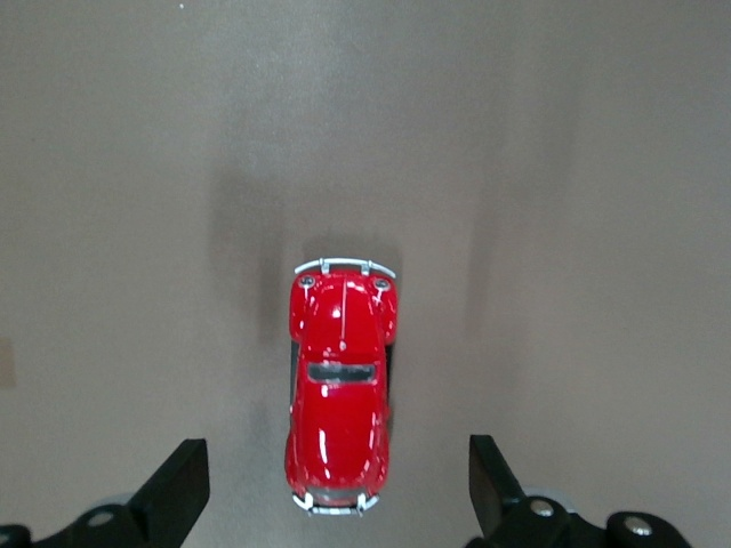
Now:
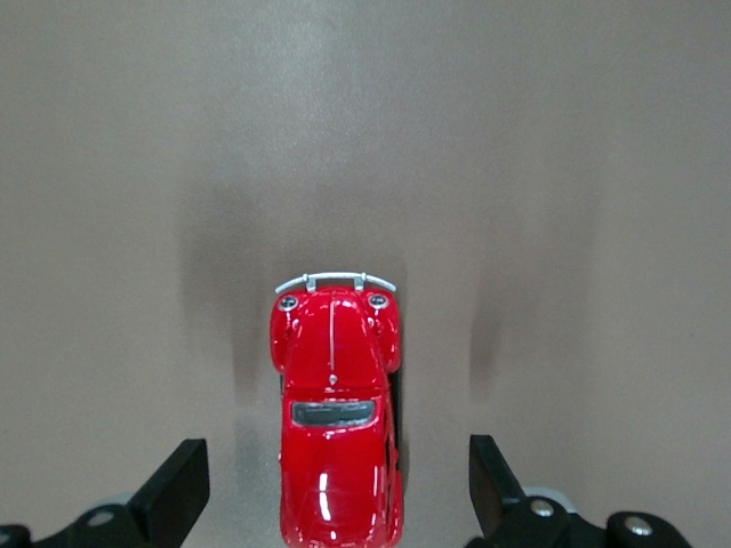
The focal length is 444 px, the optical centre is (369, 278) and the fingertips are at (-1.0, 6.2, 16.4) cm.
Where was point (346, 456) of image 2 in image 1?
[350, 409]
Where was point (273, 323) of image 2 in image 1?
[293, 298]
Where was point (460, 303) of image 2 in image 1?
[447, 290]
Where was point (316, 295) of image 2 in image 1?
[330, 276]
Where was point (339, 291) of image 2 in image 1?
[350, 275]
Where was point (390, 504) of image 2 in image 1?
[380, 452]
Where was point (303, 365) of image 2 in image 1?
[318, 334]
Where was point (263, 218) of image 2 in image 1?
[283, 208]
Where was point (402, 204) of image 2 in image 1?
[402, 201]
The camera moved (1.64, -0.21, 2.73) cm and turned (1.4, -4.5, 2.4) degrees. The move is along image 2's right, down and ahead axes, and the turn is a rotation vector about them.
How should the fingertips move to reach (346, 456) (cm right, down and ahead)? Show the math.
Same point in image 1: (350, 409)
Lens distortion: small
Corrected for the turn = (350, 409) rotated by (-1.4, 4.5, -2.4) degrees = (391, 421)
Disparity in x = 391 - 346 = 45 px
Pixels from centre = 391 - 369 = 22 px
Depth = (focal length * move right - pixels from centre * move ahead) / disparity = (444 * 1.64 - 22 * 2.73) / 45 = (728.16 - 60.06) / 45 = 668.1 / 45 = 14.8 cm
Right of the camera = (x - centre x) * depth / focal length = (346 - 369) * 14.8 / 444 = -0.8 cm
Down from the camera = (y - centre y) * depth / focal length = (456 - 278) * 14.8 / 444 = 5.9 cm
Offset = (right, down, depth) - fingertips = (-0.8, 5.9, 14.8) - (-1.0, 6.2, 16.4) = (0.2, -0.3, -1.6) cm
Between the fingers? yes
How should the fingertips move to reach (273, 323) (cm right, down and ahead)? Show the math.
Same point in image 1: (293, 298)
Lens distortion: small
Corrected for the turn = (293, 298) rotated by (-1.4, 4.5, -2.4) degrees = (330, 311)
Disparity in x = 330 - 273 = 57 px
Pixels from centre = 330 - 369 = -39 px
Depth = (focal length * move right - pixels from centre * move ahead) / disparity = (444 * 1.64 - (-39) * 2.73) / 57 = (728.16 - (-106.47)) / 57 = 834.63 / 57 = 14.6 cm
Right of the camera = (x - centre x) * depth / focal length = (273 - 369) * 14.6 / 444 = -3.2 cm
Down from the camera = (y - centre y) * depth / focal length = (323 - 278) * 14.6 / 444 = 1.5 cm
Offset = (right, down, depth) - fingertips = (-3.2, 1.5, 14.6) - (-1.0, 6.2, 16.4) = (-2.2, -4.7, -1.8) cm
Between the fingers? no
